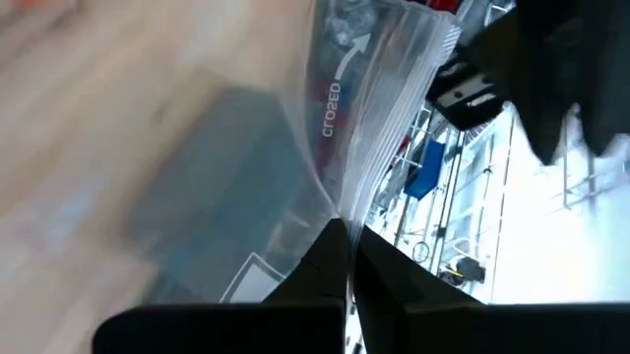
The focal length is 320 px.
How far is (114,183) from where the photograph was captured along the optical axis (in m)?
0.279

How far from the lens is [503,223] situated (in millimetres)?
3493

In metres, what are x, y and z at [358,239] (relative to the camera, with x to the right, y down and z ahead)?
(0.012, 0.017, 0.090)

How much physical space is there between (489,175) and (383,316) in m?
4.342

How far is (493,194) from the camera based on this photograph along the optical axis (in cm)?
373.2

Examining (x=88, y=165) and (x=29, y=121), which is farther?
(x=88, y=165)

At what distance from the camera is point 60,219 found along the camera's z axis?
236mm

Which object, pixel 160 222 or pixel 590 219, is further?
pixel 590 219

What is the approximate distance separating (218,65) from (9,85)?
22.0 cm

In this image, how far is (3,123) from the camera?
17.1cm

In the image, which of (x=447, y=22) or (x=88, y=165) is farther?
(x=88, y=165)

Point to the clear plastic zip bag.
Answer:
(325, 128)

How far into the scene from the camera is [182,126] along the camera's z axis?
347 mm

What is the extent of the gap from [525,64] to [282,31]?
430 millimetres

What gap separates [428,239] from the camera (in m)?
3.823

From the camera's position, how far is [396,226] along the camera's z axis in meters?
4.035

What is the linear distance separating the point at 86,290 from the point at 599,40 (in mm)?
412

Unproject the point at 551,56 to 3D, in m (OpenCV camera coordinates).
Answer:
(0.115, -0.060, 0.154)
